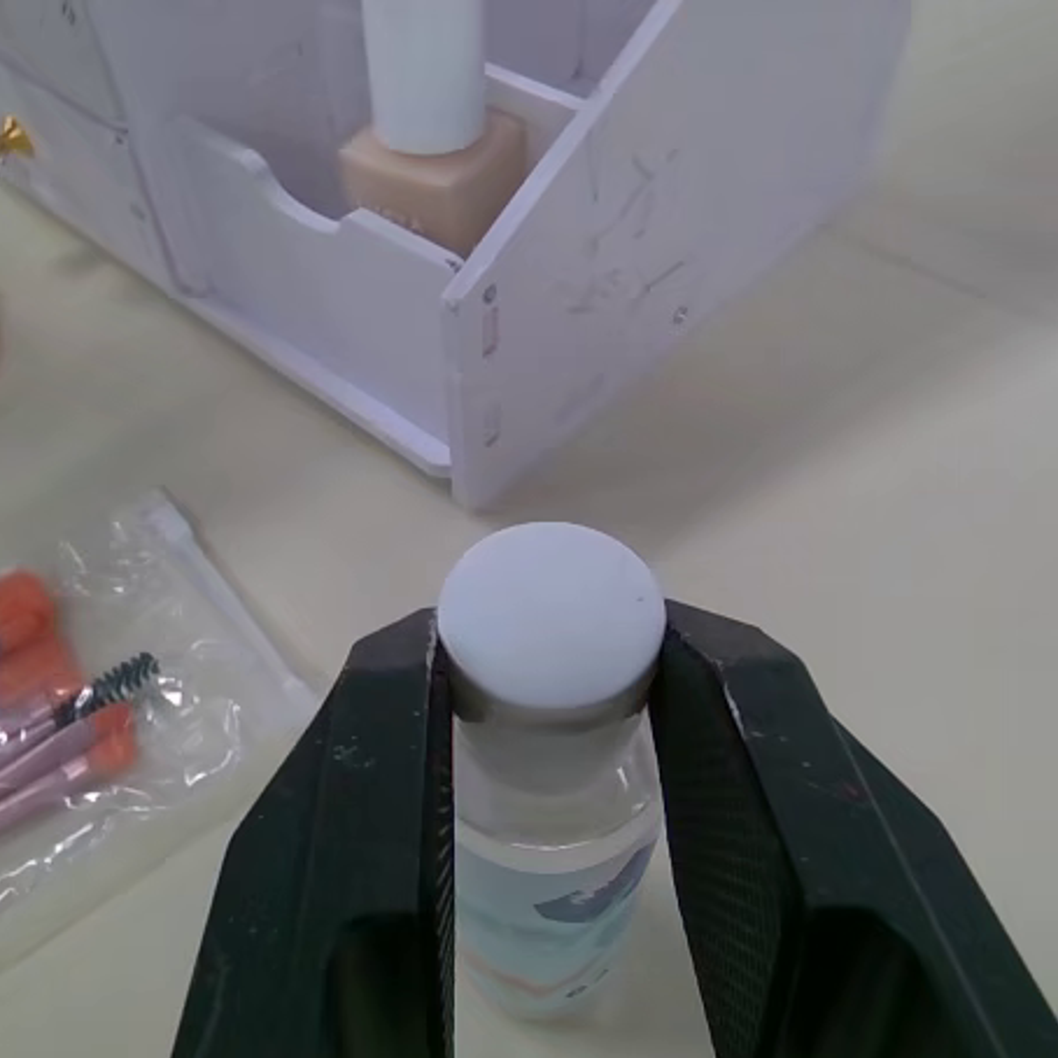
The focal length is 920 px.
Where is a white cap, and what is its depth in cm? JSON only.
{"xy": [425, 45], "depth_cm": 17.8}
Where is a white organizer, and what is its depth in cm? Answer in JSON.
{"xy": [704, 129], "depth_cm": 21.1}
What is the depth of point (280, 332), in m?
0.260
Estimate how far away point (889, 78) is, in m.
0.273
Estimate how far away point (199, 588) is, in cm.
22.6
